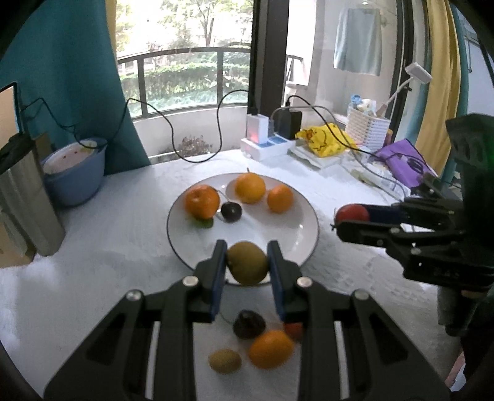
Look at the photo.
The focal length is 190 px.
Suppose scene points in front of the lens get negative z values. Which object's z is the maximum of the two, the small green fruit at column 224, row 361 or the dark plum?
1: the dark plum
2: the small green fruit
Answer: 2
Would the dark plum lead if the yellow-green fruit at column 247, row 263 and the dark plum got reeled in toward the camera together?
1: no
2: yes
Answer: 1
